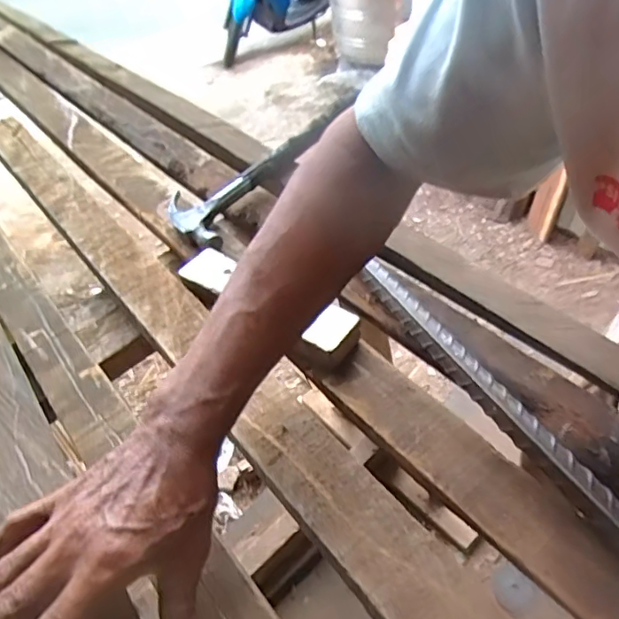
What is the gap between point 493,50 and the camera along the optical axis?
0.259 meters

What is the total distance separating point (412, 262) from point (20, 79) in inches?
34.55

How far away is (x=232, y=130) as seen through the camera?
76.7cm

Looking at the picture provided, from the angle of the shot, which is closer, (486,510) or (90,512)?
(90,512)

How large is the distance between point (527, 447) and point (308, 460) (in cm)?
16.5

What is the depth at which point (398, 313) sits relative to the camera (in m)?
0.506

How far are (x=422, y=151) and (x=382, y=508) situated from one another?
24.5 centimetres

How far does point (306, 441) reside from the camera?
1.381 feet

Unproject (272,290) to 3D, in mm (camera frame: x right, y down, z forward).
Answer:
(-25, -13, 362)

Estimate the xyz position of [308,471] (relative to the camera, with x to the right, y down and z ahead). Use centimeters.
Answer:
(0.0, 12.1, 40.2)

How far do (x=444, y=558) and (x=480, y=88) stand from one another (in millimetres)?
294

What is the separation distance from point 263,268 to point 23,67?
0.965 meters

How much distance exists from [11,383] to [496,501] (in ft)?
1.357

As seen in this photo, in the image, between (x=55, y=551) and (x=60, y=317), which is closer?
(x=55, y=551)

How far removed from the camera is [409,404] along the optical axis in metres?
0.458

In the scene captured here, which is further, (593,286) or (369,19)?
(369,19)

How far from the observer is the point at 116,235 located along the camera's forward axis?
24.65 inches

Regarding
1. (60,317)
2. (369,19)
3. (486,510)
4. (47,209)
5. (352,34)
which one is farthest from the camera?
(352,34)

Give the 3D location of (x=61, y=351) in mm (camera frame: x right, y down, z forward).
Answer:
(-246, 41, 540)

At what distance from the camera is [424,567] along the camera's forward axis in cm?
35.1

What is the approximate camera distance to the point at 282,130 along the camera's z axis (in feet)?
8.633

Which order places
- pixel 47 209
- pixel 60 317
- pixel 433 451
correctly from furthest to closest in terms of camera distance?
pixel 47 209, pixel 60 317, pixel 433 451

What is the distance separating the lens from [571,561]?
353 mm
